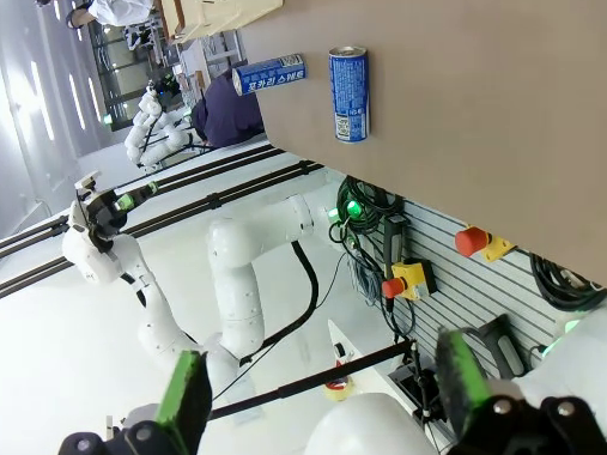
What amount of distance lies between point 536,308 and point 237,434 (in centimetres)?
149.6

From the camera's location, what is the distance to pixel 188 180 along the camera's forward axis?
166.5cm

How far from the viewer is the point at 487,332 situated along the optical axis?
68.0 cm

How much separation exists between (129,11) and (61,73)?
306.2 cm

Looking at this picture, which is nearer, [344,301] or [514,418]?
[514,418]

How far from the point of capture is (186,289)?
5.716ft

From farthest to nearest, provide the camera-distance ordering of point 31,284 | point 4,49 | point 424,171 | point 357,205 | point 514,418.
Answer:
point 4,49, point 31,284, point 357,205, point 424,171, point 514,418

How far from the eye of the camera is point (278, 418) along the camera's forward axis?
1.749 m

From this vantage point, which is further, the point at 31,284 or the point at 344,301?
the point at 31,284

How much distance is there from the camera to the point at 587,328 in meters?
0.430

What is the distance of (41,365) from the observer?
1.552 m

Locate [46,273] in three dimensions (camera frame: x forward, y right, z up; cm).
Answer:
(157.9, -107.7, -18.8)

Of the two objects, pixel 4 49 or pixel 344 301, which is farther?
pixel 4 49

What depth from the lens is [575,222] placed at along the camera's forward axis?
12.97 inches

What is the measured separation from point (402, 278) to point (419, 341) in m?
0.259

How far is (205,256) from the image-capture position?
5.847ft

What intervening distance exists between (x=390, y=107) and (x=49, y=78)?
570.9cm

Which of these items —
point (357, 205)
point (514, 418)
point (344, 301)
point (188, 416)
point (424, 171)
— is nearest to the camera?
point (514, 418)

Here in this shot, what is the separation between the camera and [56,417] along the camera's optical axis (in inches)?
60.54

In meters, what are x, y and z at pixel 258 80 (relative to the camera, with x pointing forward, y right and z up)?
(0.775, -0.087, 0.274)

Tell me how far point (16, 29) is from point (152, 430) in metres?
5.274

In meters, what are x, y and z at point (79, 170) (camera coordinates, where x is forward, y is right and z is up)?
(5.336, -3.063, 0.777)

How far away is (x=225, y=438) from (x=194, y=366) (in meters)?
1.802
